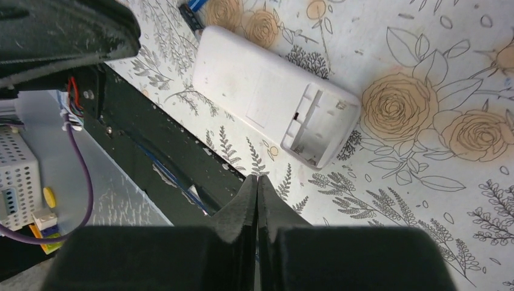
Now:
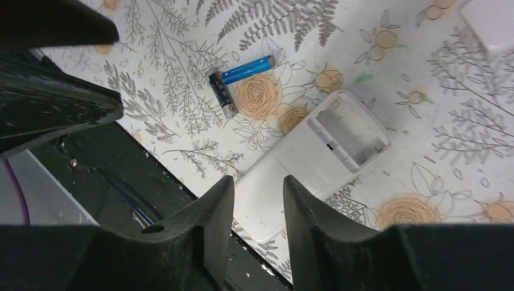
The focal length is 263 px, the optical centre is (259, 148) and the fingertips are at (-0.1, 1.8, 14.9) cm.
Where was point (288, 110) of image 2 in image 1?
[250, 16]
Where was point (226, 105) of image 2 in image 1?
[197, 30]
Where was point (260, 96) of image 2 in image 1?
[225, 12]
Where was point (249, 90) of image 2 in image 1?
[216, 11]
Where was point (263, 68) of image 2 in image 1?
out of view
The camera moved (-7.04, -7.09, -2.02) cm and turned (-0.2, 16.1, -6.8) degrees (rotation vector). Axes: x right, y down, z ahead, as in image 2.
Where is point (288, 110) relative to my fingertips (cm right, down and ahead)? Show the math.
In image 1: (250, 16)
Lens distortion: small
With the camera's turn undone = (250, 16) rotated by (0.2, -16.1, 6.8) degrees = (190, 5)
Disparity in y = 5 − 110 = -105 px
Pixels from centre = 5 − 148 = -143 px
Depth = (focal length × move down − pixels from centre × move ahead) ÷ disparity = (263 × (-7.09) − (-143) × (-2.02)) ÷ (-105) = (-1864.67 − 288.86) ÷ (-105) = -2153.53 ÷ (-105) = 20.5 cm
Right of the camera = (x − centre x) × depth ÷ focal length = (288 − 259) × 20.5 ÷ 263 = 2.3 cm
Down from the camera = (y − centre y) × depth ÷ focal length = (110 − 148) × 20.5 ÷ 263 = -3.0 cm
From the fingertips = (right, down, depth) − fingertips = (2.3, -3.0, 20.5) − (-0.1, 1.8, 14.9) = (2.4, -4.8, 5.6) cm
Between the fingers? no
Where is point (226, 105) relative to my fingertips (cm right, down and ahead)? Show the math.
In image 1: (197, 30)
Lens distortion: small
With the camera's turn undone = (197, 30) rotated by (0.2, -16.1, 6.8) degrees = (128, 4)
Disparity in y = 4 − 105 = -101 px
Pixels from centre = 4 − 148 = -144 px
Depth = (focal length × move down − pixels from centre × move ahead) ÷ disparity = (263 × (-7.09) − (-144) × (-2.02)) ÷ (-101) = (-1864.67 − 290.88) ÷ (-101) = -2155.55 ÷ (-101) = 21.3 cm
Right of the camera = (x − centre x) × depth ÷ focal length = (226 − 259) × 21.3 ÷ 263 = -2.7 cm
Down from the camera = (y − centre y) × depth ÷ focal length = (105 − 148) × 21.3 ÷ 263 = -3.5 cm
From the fingertips = (right, down, depth) − fingertips = (-2.7, -3.5, 21.3) − (-0.1, 1.8, 14.9) = (-2.6, -5.3, 6.4) cm
Between the fingers? no
